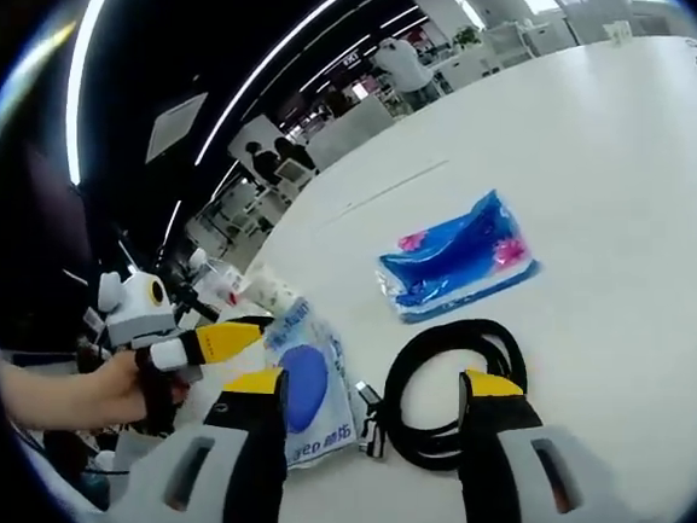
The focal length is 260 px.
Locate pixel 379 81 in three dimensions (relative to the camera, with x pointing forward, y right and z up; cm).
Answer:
(272.2, 35.9, 237.4)

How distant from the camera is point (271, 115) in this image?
15.139ft

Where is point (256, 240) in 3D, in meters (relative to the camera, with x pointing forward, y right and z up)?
(4.730, -1.794, 0.398)

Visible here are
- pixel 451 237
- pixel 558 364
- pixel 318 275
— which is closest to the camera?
pixel 558 364

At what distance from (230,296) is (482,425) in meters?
0.420

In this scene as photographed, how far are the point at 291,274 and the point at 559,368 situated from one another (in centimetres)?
47.2

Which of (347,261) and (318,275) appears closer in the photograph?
(347,261)

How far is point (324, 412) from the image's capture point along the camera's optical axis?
7.94 inches

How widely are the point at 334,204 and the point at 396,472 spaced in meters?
0.585

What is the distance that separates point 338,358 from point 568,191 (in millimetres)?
280

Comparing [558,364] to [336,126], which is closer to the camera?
[558,364]

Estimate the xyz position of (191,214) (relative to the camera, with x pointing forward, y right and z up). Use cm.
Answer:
(480.4, -350.4, 103.2)

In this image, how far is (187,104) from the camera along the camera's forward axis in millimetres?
2320

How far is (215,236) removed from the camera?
5.050m

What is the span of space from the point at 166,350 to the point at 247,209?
490.4 centimetres

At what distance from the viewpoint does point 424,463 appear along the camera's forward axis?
0.116 metres

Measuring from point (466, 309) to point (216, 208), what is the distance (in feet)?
18.782

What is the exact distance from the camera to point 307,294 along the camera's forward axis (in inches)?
15.59

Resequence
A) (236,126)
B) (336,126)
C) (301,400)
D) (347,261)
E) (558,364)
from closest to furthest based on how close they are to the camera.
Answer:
(558,364), (301,400), (347,261), (336,126), (236,126)

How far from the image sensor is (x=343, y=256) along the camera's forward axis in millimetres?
397

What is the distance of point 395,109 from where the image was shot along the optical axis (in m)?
2.876

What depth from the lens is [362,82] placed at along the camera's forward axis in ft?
9.047
